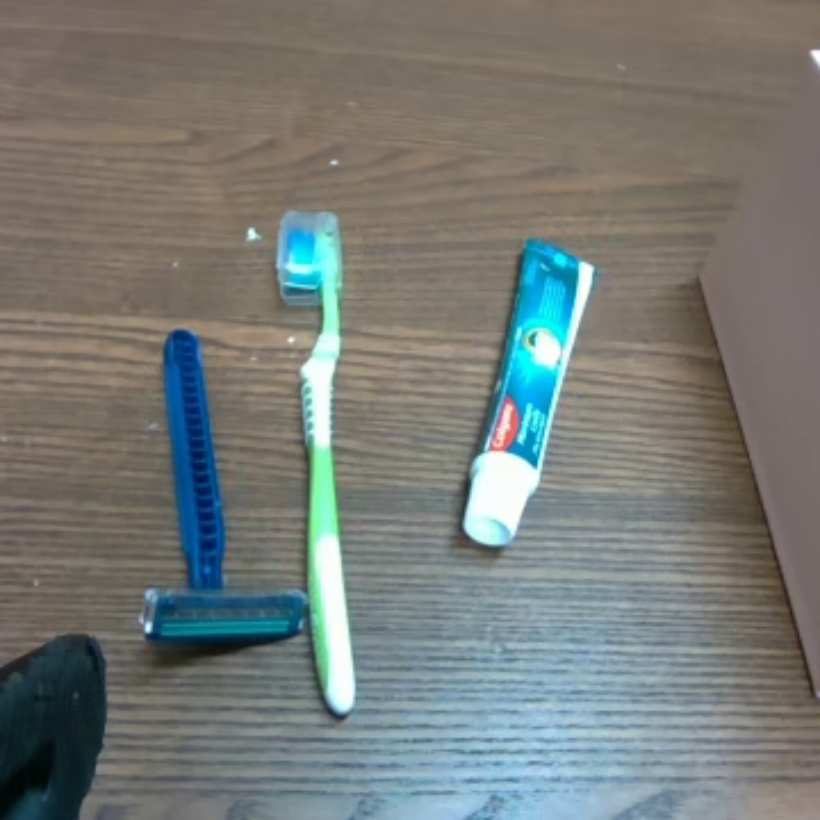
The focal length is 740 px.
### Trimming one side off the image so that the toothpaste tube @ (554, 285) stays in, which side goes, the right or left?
left

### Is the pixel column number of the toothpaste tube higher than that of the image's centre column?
yes

